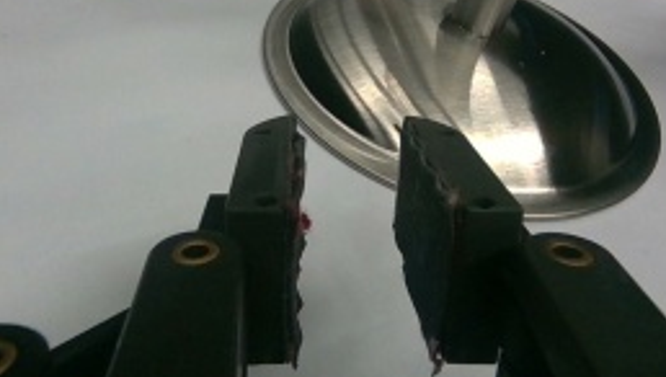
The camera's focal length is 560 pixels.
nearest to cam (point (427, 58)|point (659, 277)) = point (659, 277)
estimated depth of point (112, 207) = 14.5 cm
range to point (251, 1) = 22.2 cm
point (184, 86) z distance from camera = 18.1 cm
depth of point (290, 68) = 19.0 cm
